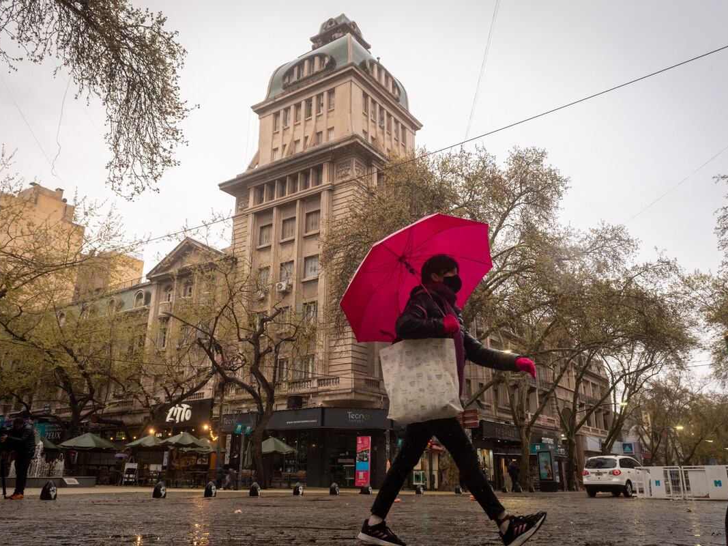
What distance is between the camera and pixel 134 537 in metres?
3.86

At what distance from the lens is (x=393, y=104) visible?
39.3 m

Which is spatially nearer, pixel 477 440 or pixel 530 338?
pixel 530 338

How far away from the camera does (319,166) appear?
3436 cm

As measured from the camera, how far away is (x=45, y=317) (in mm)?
26119

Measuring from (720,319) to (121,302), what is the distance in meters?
31.6

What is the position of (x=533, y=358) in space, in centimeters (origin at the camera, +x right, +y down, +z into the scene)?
(793, 399, 2538)

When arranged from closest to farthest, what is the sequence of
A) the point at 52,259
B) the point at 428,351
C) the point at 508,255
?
the point at 428,351
the point at 52,259
the point at 508,255

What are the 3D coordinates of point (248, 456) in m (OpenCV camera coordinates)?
(-6.34, 10.01, 29.80)

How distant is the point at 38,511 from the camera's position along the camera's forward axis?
21.5 ft

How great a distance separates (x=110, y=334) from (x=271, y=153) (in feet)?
53.6

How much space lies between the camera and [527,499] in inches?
572

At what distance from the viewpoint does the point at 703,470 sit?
1710 centimetres

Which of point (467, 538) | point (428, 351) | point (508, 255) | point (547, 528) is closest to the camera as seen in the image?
point (428, 351)

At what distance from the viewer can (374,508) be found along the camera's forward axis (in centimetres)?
358

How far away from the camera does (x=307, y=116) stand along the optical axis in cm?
3758

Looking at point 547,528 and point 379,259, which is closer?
point 379,259

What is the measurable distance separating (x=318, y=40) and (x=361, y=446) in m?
32.3

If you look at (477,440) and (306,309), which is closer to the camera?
(306,309)

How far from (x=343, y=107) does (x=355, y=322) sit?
109 feet

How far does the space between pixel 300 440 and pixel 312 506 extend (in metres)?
21.5

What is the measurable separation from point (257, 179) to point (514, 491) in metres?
24.9

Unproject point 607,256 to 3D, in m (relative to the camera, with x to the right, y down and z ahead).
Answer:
(10.10, -0.70, 22.52)
